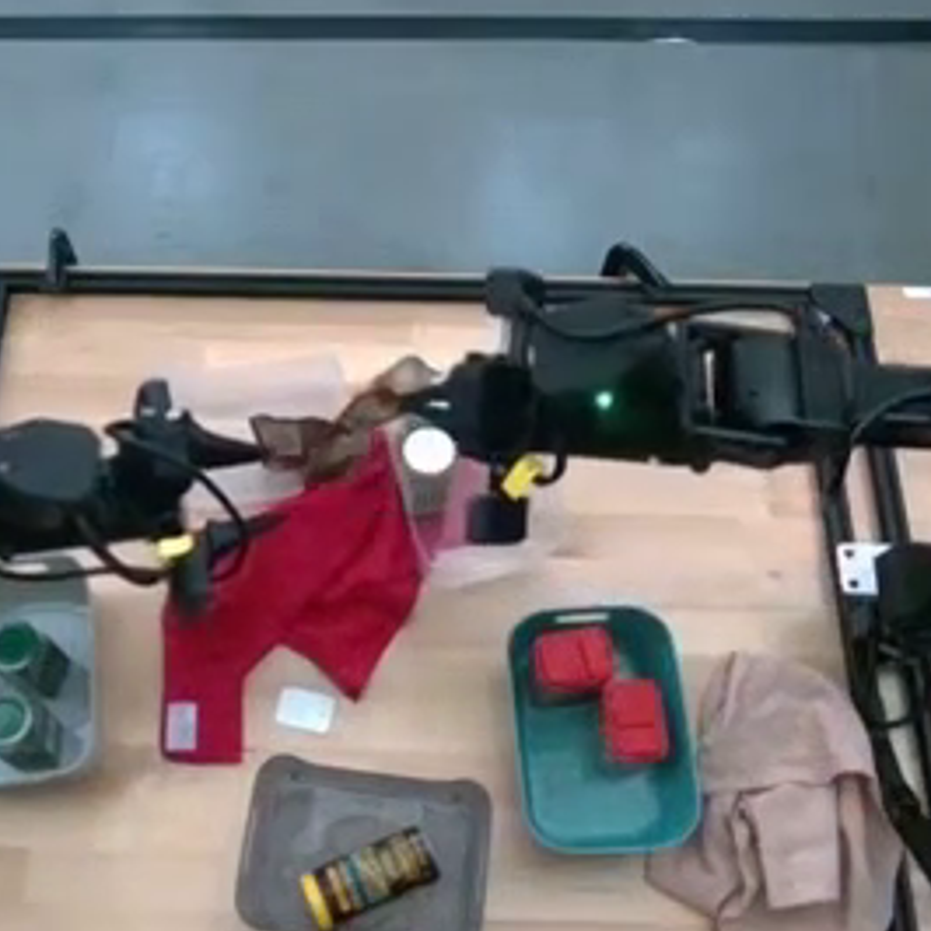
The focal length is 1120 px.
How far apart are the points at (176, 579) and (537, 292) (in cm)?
32.0
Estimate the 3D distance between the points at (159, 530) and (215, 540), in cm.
4.5
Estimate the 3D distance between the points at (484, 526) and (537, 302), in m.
0.151
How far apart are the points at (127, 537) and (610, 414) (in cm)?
37.3
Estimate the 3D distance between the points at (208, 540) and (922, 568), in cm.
57.2
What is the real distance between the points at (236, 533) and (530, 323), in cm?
27.0
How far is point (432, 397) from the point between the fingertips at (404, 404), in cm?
3.1
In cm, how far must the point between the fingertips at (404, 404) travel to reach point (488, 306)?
10.7
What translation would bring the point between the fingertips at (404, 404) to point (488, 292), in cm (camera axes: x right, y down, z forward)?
5.2, -6.8, -7.1
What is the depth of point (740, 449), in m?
0.627
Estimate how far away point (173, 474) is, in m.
0.761
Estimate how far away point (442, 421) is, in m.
0.760
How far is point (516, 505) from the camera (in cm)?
73.2
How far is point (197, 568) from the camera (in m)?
0.791
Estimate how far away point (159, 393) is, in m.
0.842
